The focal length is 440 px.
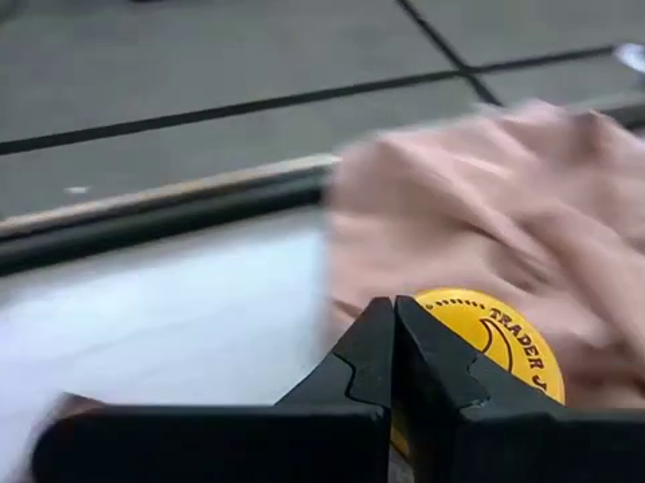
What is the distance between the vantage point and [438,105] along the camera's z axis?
1.621 meters

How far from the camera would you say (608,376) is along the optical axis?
0.195 m

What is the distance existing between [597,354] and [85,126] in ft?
5.522

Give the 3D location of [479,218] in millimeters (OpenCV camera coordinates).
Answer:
(85, -13, 229)

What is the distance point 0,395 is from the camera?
0.681 ft

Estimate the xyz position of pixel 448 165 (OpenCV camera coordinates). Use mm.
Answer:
(75, -45, 254)

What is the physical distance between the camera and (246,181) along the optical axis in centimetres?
26.9

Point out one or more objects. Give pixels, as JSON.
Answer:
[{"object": "yellow-lidded jar", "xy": [495, 341]}]

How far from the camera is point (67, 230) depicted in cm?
25.4

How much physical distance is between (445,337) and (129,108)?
174.5 cm

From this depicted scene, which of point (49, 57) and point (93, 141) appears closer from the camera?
point (93, 141)

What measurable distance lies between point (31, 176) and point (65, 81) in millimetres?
492

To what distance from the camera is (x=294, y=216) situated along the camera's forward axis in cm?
26.5

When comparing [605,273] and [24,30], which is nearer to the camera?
[605,273]

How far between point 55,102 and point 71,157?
30.7 centimetres

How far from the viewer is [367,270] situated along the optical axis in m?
0.227

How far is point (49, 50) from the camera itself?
1.834 m

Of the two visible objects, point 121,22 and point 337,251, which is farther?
point 121,22
